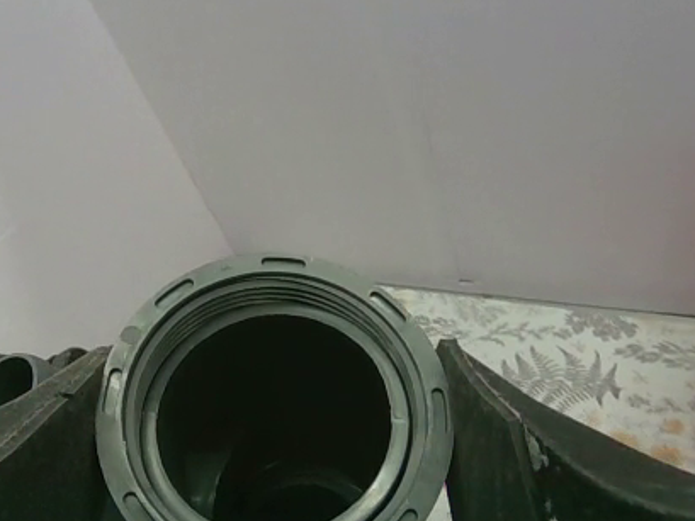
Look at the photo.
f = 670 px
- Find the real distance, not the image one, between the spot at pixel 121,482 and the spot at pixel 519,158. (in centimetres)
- Roughly 70.4 centimetres.
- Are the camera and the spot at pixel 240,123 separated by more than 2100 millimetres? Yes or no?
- No.
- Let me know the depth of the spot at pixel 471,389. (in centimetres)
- Roughly 12.0 centimetres.
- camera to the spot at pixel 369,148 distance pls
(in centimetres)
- Roughly 84.8 centimetres.
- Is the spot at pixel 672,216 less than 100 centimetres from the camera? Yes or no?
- Yes.
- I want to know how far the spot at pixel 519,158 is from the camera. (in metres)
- Roughly 0.765 metres.
